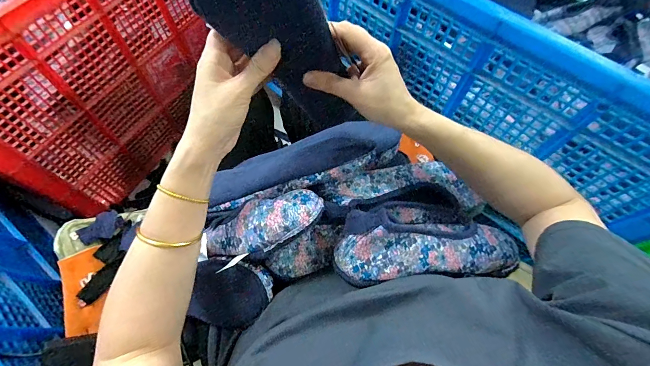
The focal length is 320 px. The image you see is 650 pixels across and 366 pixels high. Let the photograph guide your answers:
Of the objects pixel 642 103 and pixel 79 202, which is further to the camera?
pixel 79 202

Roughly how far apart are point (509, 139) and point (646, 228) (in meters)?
0.220

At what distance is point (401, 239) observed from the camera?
355 millimetres

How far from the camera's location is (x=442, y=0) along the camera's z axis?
45.4 cm

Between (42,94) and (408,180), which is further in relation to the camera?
(42,94)

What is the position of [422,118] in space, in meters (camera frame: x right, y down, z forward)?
(0.101, -0.066, 0.332)

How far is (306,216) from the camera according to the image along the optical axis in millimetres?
323

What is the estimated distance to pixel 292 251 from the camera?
371 millimetres

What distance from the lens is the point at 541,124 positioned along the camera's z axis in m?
0.472

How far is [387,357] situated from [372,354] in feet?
0.036

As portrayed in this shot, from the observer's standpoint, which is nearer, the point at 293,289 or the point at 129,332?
the point at 129,332

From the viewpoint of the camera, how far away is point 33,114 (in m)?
0.649

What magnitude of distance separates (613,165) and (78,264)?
769 mm

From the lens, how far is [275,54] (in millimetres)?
297

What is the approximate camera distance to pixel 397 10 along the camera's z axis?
20.24 inches

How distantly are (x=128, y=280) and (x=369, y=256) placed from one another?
23.5cm

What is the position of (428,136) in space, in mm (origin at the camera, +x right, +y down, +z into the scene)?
(110, -50, 342)

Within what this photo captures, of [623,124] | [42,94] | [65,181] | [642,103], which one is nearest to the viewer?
[642,103]

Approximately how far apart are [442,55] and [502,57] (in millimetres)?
91

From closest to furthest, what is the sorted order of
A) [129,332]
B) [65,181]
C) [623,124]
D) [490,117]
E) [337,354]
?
[337,354]
[129,332]
[623,124]
[490,117]
[65,181]

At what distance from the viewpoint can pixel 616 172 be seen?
446 mm

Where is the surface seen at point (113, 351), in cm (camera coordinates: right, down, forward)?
(-19.1, 15.2, 28.8)

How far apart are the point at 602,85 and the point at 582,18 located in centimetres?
60.6
